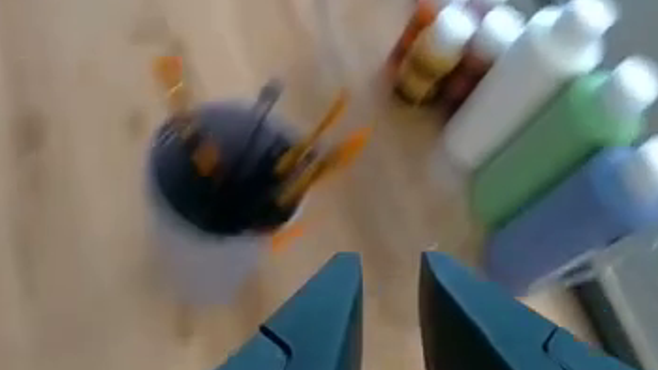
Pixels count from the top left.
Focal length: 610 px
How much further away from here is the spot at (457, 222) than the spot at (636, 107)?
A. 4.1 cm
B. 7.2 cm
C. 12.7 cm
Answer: C. 12.7 cm
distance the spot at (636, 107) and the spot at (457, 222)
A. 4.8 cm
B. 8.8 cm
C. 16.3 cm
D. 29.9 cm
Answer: C. 16.3 cm
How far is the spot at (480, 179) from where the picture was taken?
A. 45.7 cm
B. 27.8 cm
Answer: A. 45.7 cm
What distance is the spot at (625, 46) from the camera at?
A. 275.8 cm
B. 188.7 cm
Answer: B. 188.7 cm
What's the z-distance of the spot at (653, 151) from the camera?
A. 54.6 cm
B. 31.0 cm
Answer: B. 31.0 cm
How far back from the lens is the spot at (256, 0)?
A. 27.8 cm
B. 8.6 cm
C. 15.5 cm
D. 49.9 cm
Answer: D. 49.9 cm
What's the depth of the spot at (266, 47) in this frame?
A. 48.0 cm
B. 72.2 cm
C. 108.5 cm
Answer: A. 48.0 cm
